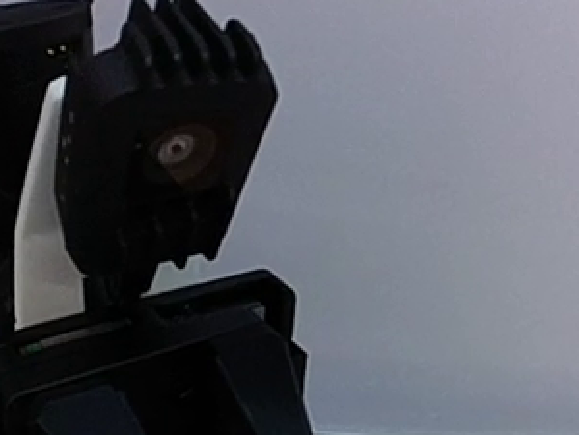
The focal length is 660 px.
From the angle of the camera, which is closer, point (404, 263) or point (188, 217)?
point (188, 217)

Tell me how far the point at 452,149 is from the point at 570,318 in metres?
0.237

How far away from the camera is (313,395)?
0.670 metres

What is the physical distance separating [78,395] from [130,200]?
0.045 m

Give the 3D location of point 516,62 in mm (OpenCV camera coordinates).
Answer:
(177, -126, 495)

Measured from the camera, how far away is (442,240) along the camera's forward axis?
0.578 m

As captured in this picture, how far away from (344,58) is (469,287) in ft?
0.824

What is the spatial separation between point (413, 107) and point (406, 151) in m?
0.039

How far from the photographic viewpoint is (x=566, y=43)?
0.485 meters

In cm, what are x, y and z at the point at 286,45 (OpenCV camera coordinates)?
(-0.5, -13.0, 49.0)

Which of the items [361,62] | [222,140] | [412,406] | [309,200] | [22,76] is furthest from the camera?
[412,406]

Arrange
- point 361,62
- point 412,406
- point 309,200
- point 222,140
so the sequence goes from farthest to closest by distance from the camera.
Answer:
point 412,406, point 309,200, point 361,62, point 222,140

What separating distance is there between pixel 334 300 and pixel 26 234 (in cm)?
47.8

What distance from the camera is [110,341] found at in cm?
15.4

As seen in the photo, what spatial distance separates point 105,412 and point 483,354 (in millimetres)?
575

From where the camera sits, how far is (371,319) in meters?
0.620

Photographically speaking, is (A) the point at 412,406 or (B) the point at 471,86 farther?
(A) the point at 412,406

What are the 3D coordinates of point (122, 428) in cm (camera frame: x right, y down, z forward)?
(-3.6, 4.2, 13.0)

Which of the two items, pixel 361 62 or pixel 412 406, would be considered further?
pixel 412 406

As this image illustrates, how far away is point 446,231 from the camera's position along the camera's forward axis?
57.2 cm

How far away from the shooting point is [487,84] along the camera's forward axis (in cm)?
50.4

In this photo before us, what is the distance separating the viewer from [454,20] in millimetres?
479

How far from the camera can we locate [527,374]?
663mm
